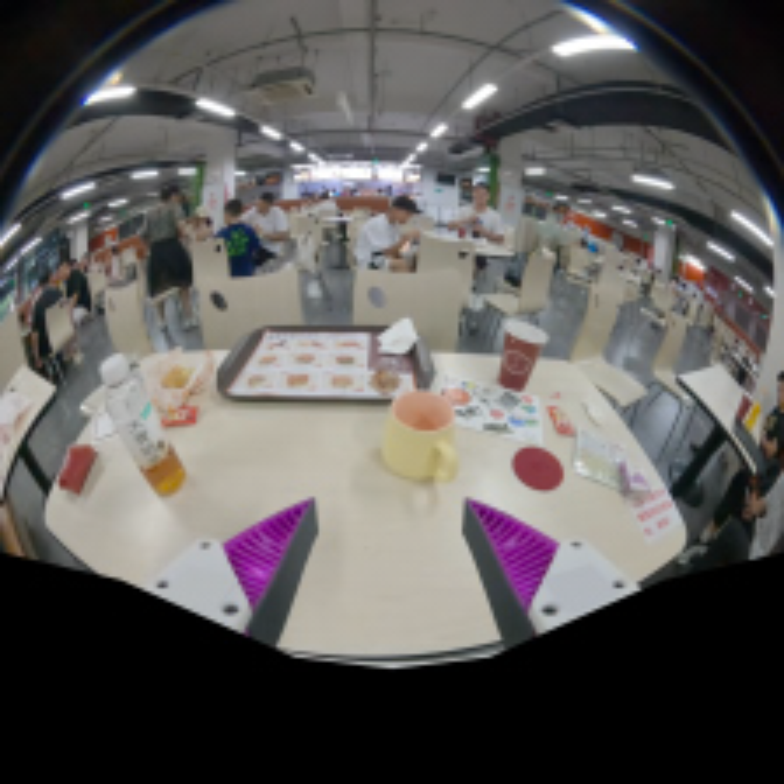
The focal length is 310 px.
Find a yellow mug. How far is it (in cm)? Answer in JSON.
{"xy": [421, 453], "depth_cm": 37.3}
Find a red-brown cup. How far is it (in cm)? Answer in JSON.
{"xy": [523, 344], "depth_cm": 53.4}
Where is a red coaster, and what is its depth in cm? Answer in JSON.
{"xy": [537, 470], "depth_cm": 41.9}
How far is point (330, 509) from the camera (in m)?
0.356
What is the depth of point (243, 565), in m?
0.086
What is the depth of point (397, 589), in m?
0.274
